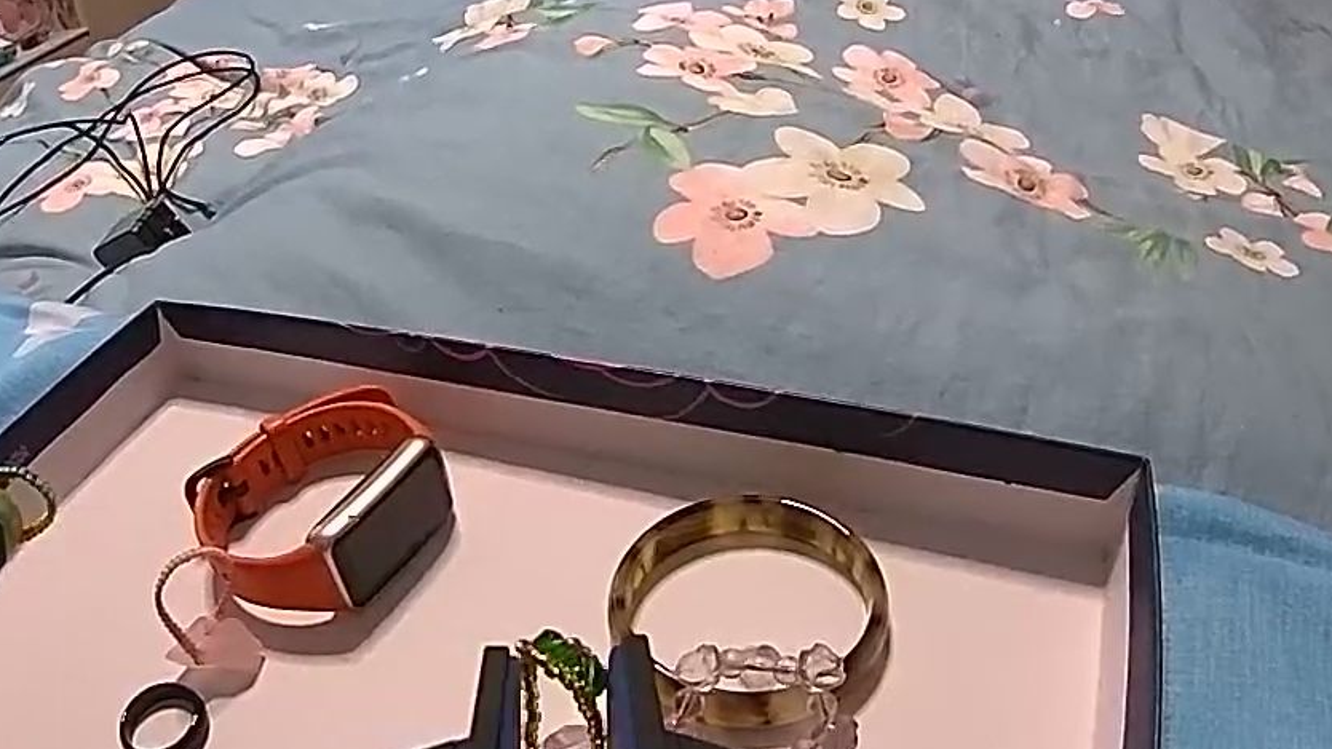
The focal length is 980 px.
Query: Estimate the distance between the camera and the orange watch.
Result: 23.5 centimeters
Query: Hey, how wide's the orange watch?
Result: 6.1 centimeters
